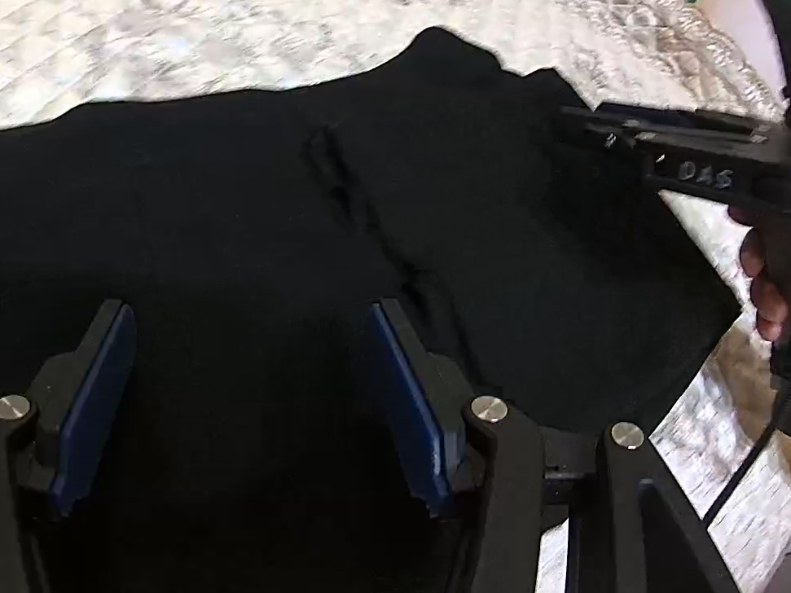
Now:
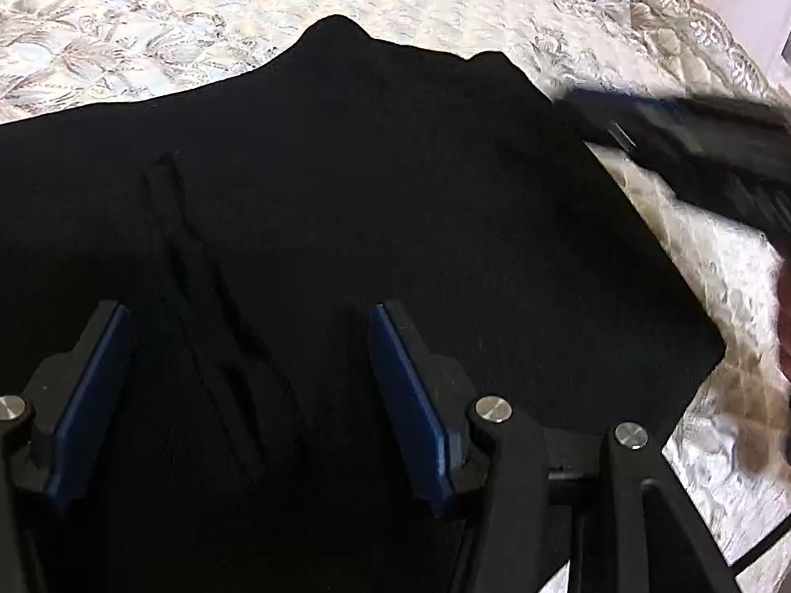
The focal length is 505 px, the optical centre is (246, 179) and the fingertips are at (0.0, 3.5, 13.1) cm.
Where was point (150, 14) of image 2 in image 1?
[268, 19]
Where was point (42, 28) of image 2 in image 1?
[175, 24]
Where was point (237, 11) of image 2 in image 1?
[340, 22]
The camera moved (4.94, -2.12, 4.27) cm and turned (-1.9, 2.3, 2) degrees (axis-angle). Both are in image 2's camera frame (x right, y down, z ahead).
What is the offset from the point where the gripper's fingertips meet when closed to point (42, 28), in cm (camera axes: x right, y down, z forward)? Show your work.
Match in image 1: (175, 24)
Lens distortion: too large to triangulate
Estimated depth ≈ 23.9 cm
Right of the camera ≈ -10.6 cm
Down from the camera ≈ -7.8 cm
From the fingertips = (right, down, depth) - fingertips = (-10.6, -7.8, 23.9) - (0.0, 3.5, 13.1) = (-10.6, -11.3, 10.8) cm
Is that point where the fingertips would close? no
